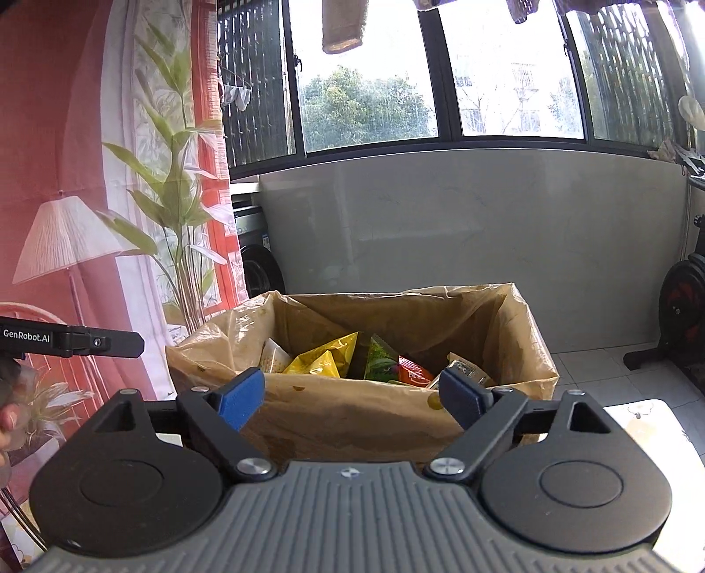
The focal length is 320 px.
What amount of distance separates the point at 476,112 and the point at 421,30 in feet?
1.69

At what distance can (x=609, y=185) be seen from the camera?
111.5 centimetres

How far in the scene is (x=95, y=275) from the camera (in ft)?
1.54

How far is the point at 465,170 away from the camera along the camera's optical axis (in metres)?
1.28

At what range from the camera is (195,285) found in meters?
0.72

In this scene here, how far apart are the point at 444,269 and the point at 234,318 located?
1226 millimetres

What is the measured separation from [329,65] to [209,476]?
177.1cm

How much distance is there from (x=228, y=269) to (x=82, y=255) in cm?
42.5

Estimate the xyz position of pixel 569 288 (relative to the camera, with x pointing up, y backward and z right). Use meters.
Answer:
(0.013, -1.312, 1.049)

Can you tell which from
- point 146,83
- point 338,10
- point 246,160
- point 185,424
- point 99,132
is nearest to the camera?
point 185,424

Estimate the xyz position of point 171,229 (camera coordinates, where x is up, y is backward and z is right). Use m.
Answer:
(0.137, -0.645, -0.394)

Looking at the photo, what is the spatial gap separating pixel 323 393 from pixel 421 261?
1313 millimetres

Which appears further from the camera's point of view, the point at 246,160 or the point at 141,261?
the point at 246,160

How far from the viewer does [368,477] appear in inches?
2.06

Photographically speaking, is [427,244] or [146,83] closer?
[146,83]

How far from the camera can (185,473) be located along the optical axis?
0.05 metres

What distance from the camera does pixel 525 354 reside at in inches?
8.18

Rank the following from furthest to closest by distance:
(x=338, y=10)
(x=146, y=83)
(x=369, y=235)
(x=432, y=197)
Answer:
(x=369, y=235), (x=432, y=197), (x=338, y=10), (x=146, y=83)

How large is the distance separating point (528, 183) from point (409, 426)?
55.00 inches

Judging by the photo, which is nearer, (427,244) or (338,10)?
(338,10)

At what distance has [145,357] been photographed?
1.901 feet

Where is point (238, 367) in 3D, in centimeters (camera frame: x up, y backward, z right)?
(-8.3, -33.7, -12.0)

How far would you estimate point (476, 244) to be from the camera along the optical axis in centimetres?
136.8
